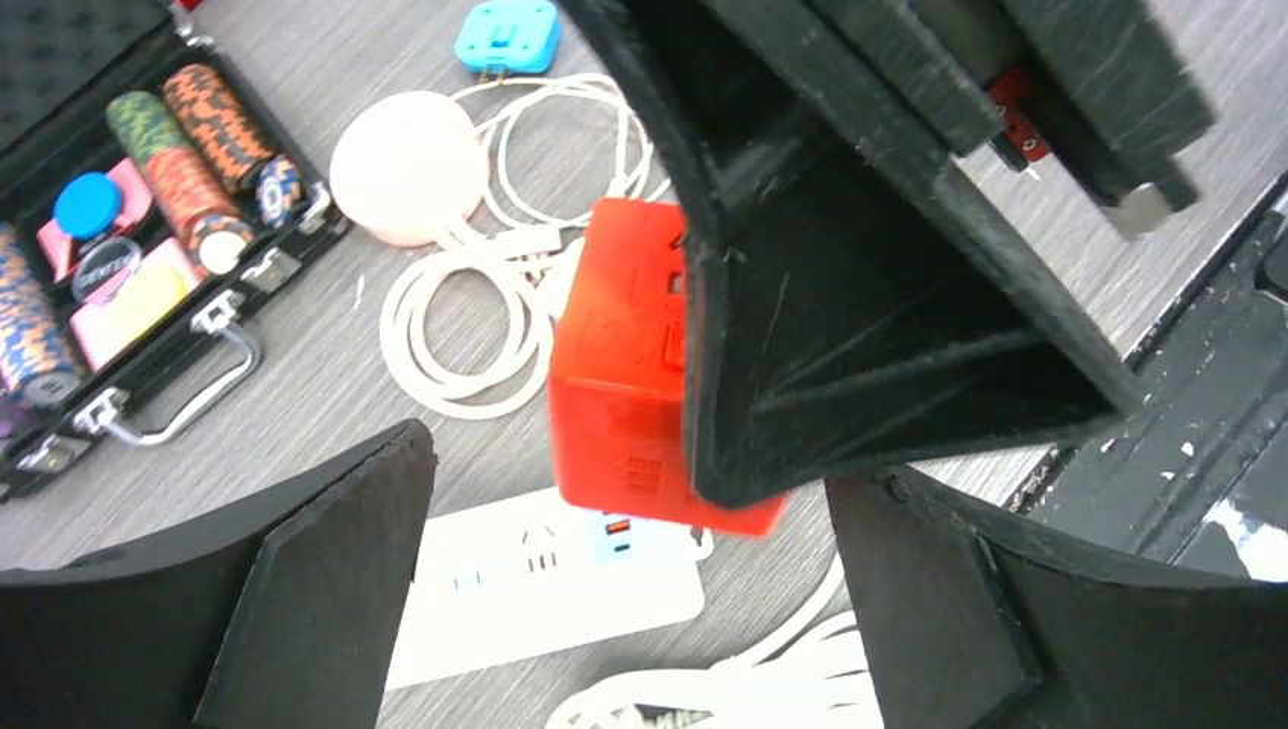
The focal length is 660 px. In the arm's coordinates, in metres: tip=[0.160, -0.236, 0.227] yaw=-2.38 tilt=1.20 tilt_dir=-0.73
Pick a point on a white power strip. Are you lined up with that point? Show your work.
White power strip: at (547, 576)
Spot straight below the gripper: (630, 446)
Error right in the picture ~ -0.081 m
Error up in the picture ~ -0.025 m
Picture right, in the arm's axes = (cos(yaw), sin(yaw)) = (cos(-2.38), sin(-2.38)) = (-0.724, -0.690)
Picture up, in the arm's axes = (-sin(yaw), cos(yaw)) = (0.690, -0.724)
Move = error right * picture right + error up * picture up = -0.081 * (-0.724, -0.690) + (-0.025) * (0.690, -0.724) = (0.041, 0.074) m
Target = tip + move = (0.160, -0.236) + (0.041, 0.074) = (0.201, -0.162) m
Length of the move = sqrt(0.041**2 + 0.074**2) = 0.085 m
Lined up (within 0.02 m)? 0.085 >= 0.02, so no
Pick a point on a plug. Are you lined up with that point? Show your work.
Plug: at (508, 41)
Spot straight below the gripper: (630, 446)
Error right in the picture ~ -0.126 m
Error up in the picture ~ 0.322 m
Picture right, in the arm's axes = (cos(yaw), sin(yaw)) = (cos(-2.38), sin(-2.38)) = (-0.724, -0.690)
Picture up, in the arm's axes = (-sin(yaw), cos(yaw)) = (0.690, -0.724)
Move = error right * picture right + error up * picture up = -0.126 * (-0.724, -0.690) + 0.322 * (0.690, -0.724) = (0.313, -0.146) m
Target = tip + move = (0.160, -0.236) + (0.313, -0.146) = (0.473, -0.382) m
Length of the move = sqrt(0.313**2 + (-0.146)**2) = 0.345 m
Lined up (within 0.02 m)? 0.345 >= 0.02, so no
